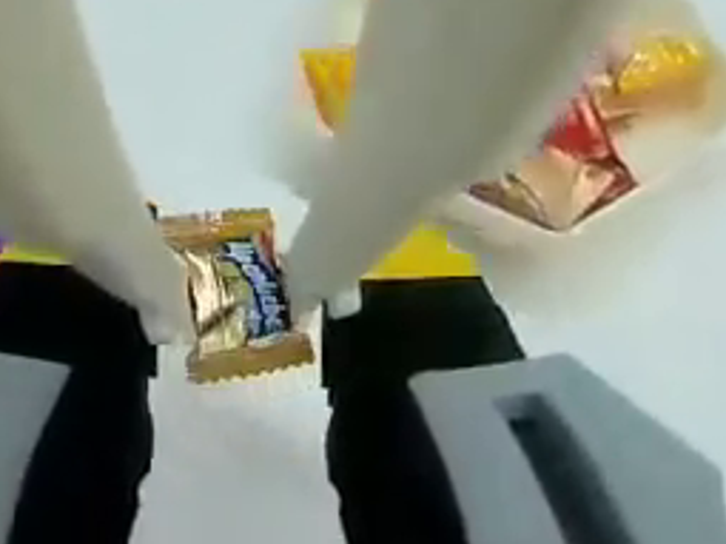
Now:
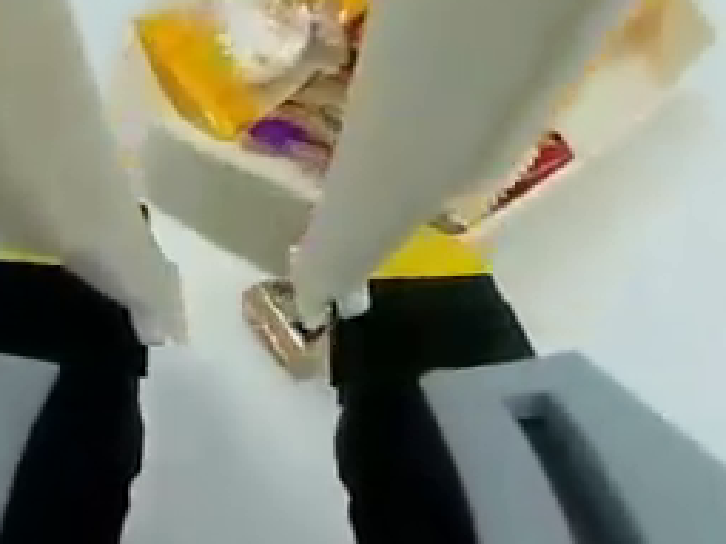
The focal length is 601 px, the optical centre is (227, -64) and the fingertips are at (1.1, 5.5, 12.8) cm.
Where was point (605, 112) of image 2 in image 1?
[649, 164]
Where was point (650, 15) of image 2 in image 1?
[693, 81]
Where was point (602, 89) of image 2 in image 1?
[645, 143]
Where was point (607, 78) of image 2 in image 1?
[651, 133]
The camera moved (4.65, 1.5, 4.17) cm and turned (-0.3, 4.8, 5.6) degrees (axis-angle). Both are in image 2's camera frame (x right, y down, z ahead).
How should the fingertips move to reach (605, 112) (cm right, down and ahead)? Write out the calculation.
In image 1: (649, 164)
Lens distortion: too large to triangulate
Estimated depth ≈ 16.3 cm
Right of the camera ≈ 12.4 cm
Down from the camera ≈ 5.8 cm
Offset = (right, down, depth) − fingertips = (12.4, 5.8, 16.3) − (1.1, 5.5, 12.8) = (11.3, 0.3, 3.5) cm
Would closing now pinch that exact spot? no
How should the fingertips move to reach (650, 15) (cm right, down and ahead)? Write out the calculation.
In image 1: (693, 81)
Lens distortion: too large to triangulate
Estimated depth ≈ 16.9 cm
Right of the camera ≈ 14.6 cm
Down from the camera ≈ 2.7 cm
Offset = (right, down, depth) − fingertips = (14.6, 2.7, 16.9) − (1.1, 5.5, 12.8) = (13.5, -2.8, 4.1) cm
Would closing now pinch that exact spot? no
